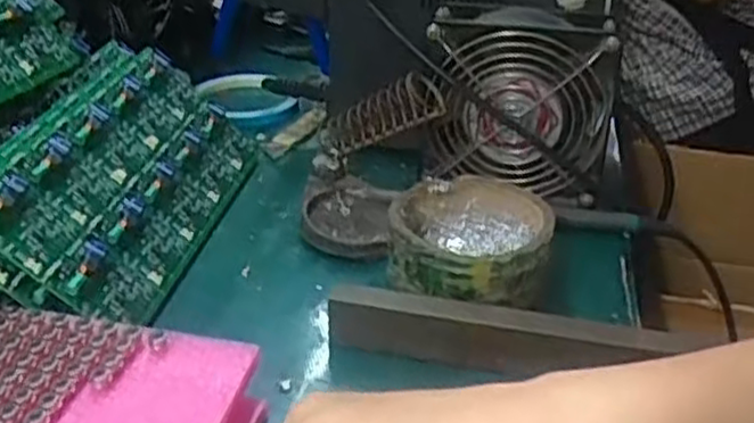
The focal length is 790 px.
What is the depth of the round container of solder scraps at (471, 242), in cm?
44.3
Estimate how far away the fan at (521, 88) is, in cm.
51.5
